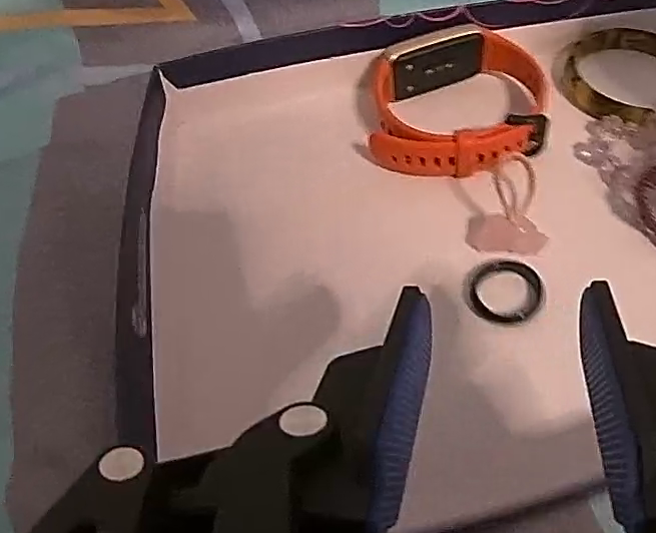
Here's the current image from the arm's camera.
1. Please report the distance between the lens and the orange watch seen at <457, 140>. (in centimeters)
Its depth is about 19.9 cm.
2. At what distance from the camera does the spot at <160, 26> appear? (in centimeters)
Maybe 30.2 cm.
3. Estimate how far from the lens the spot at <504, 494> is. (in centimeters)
Roughly 14.9 cm.
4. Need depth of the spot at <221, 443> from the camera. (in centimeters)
Close to 17.0 cm.
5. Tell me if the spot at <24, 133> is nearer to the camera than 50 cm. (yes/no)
Yes.
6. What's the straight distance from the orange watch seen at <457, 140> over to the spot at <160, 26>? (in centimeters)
Close to 18.8 cm.
